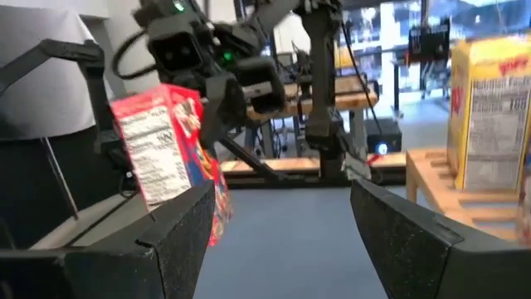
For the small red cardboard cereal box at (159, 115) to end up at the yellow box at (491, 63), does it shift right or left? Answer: right
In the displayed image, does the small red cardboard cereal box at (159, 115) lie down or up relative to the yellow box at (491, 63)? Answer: down
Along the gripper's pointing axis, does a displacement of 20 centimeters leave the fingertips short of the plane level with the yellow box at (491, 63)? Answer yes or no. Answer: No
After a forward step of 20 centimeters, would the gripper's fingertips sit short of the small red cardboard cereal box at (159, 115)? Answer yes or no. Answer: No
